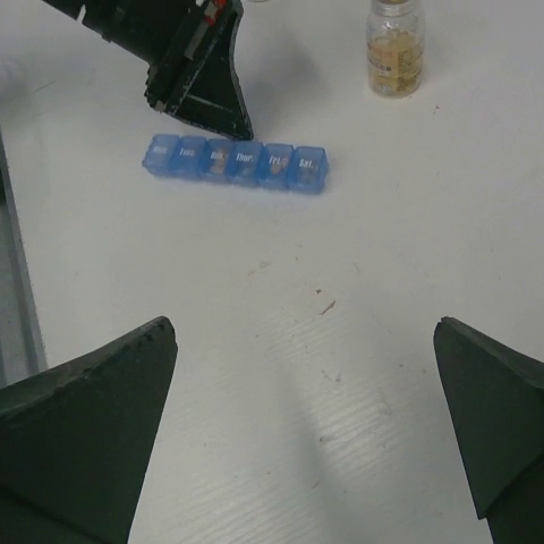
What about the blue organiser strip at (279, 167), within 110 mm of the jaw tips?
no
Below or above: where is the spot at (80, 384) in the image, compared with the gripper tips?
below
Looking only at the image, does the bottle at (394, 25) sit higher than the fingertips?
yes
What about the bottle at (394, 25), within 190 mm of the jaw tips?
no
